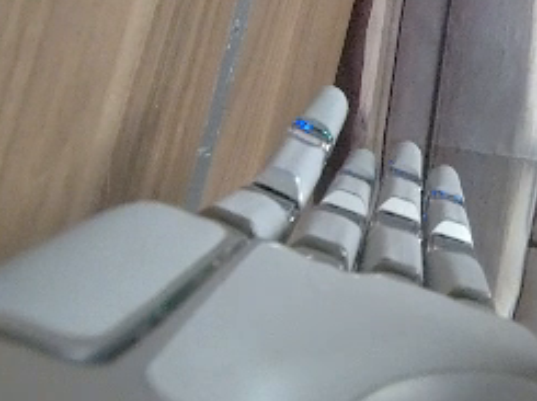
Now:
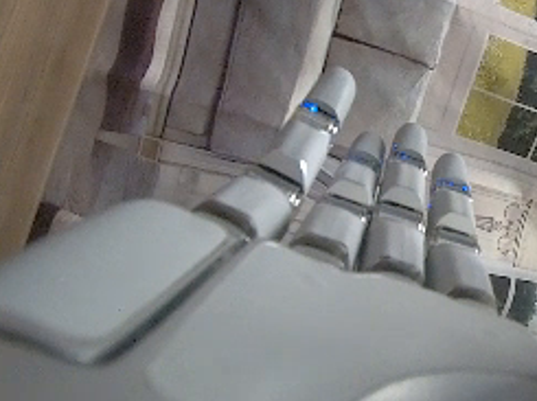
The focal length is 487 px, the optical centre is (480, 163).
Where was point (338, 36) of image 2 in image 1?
[536, 245]
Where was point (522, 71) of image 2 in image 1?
out of view
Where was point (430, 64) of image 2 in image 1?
out of view
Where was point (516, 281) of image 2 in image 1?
out of view
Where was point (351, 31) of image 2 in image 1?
out of view
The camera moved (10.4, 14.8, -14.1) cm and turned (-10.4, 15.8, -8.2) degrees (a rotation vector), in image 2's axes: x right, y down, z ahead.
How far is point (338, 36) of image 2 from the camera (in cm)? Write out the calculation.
Same point in image 1: (536, 245)
Lens distortion: small, but non-square pixels can throw off triangulation
Estimated depth ≈ 68.0 cm
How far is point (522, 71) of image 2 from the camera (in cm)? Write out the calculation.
Same point in image 1: out of view, so can't triangulate
Estimated depth ≈ 74.2 cm
